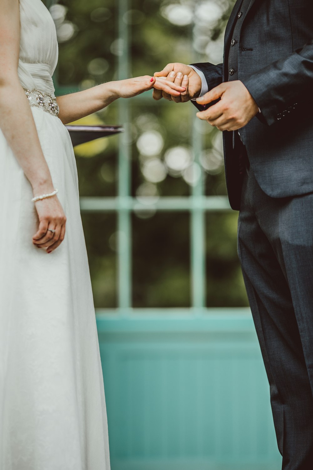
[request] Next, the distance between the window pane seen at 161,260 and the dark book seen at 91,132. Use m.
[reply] 1.17 meters
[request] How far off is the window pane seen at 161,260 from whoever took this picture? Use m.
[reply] 3.09 meters
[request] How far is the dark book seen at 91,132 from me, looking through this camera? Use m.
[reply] 1.99 meters
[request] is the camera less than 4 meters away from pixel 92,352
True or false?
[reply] true
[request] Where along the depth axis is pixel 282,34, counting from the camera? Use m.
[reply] 1.78 meters
